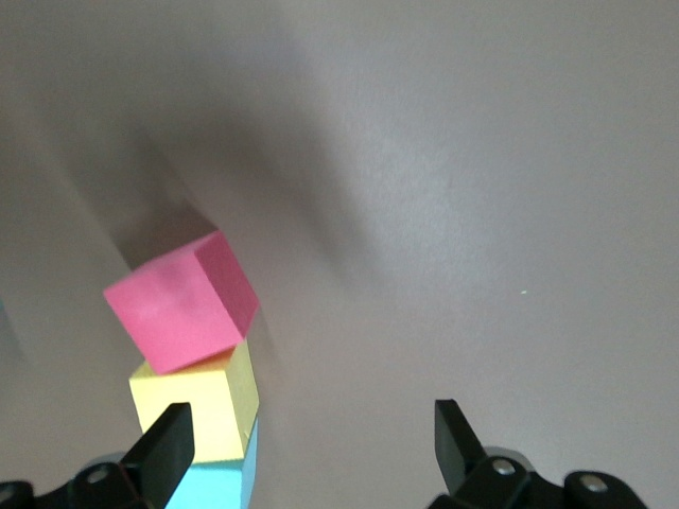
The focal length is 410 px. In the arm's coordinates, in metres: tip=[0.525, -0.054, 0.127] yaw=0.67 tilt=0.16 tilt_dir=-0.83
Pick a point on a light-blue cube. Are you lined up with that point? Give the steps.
Light-blue cube: at (216, 484)
Where the gripper would land: (322, 289)
Offset right in the image ≈ -0.069 m
Offset up in the image ≈ -0.108 m
Image right, in the arm's axes = (cos(yaw), sin(yaw)) = (cos(0.67), sin(0.67)) = (0.784, 0.621)
Image up, in the arm's axes = (-sin(yaw), cos(yaw)) = (-0.621, 0.784)
Move = offset right × image right + offset up × image up = -0.069 × (0.784, 0.621) + (-0.108) × (-0.621, 0.784) = (0.013, -0.128) m
Target = tip + move = (0.525, -0.054) + (0.013, -0.128) = (0.538, -0.182) m
Length of the move = √(0.013² + (-0.128)²) = 0.129 m
Lined up (within 0.02 m)? 0.129 ≥ 0.02, so no
